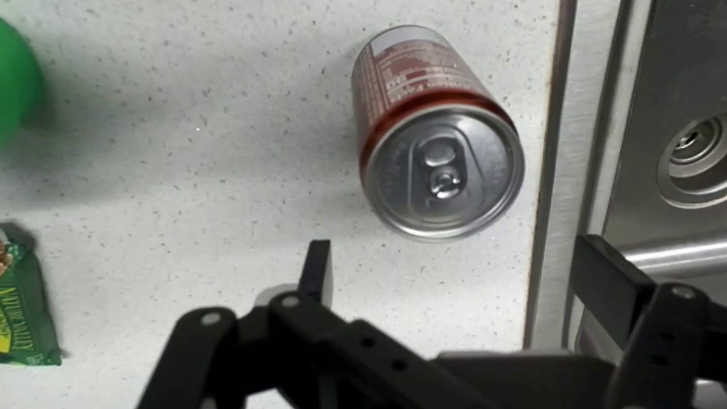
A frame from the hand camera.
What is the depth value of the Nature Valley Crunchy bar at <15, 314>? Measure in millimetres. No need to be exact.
286 mm.
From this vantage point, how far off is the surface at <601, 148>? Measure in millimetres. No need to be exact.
269 mm.
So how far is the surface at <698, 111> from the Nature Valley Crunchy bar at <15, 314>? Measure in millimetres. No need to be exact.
558 mm.
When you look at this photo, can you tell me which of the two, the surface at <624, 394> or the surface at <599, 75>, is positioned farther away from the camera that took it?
The surface at <599, 75>.
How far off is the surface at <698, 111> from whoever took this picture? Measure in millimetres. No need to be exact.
403 mm.
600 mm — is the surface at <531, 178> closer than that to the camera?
Yes.
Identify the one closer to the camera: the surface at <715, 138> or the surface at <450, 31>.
The surface at <450, 31>.
